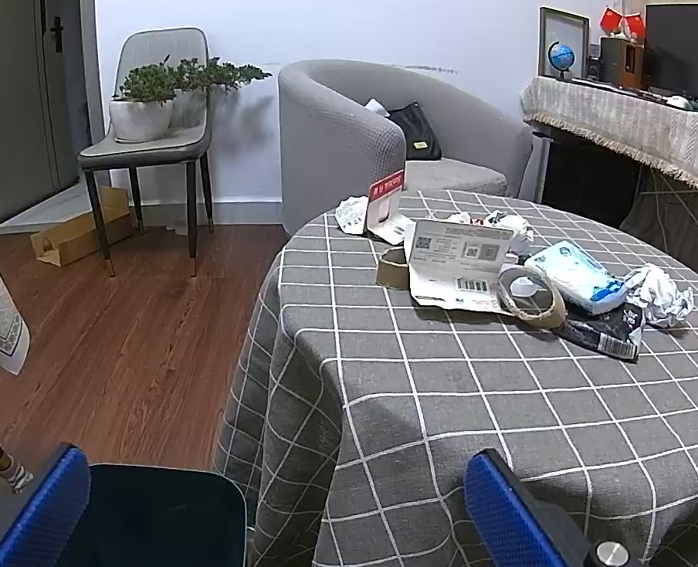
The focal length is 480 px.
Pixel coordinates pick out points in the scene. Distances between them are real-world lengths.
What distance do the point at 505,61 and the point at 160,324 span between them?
1632 mm

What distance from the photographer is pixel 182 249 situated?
170.0 cm

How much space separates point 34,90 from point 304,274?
2.648 meters

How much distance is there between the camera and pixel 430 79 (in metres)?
1.634

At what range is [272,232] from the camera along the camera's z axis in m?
1.887

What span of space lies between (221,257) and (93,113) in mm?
858

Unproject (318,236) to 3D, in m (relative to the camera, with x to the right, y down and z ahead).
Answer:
(-0.029, -0.046, 0.466)

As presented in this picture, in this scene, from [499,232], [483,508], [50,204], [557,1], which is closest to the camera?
[483,508]

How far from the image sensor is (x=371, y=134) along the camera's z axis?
1069 mm

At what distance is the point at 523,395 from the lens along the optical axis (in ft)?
0.876

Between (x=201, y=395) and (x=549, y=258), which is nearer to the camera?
(x=549, y=258)

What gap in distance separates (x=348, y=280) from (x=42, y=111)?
270.2 cm

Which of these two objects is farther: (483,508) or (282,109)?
(282,109)

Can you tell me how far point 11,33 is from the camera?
1.810 metres

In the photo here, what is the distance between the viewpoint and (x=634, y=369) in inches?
11.62

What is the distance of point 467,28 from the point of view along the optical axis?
5.442ft

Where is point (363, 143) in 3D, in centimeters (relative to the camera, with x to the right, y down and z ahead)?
(4.0, -33.1, 109.2)

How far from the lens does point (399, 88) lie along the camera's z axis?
1.619 m

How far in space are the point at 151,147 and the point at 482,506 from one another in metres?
1.473

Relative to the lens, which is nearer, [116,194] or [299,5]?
[299,5]

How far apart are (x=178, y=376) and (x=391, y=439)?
0.920m

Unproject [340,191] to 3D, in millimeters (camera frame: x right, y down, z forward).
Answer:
(-18, -239, 1228)

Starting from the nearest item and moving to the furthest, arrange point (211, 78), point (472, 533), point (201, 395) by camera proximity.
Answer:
point (472, 533) < point (201, 395) < point (211, 78)
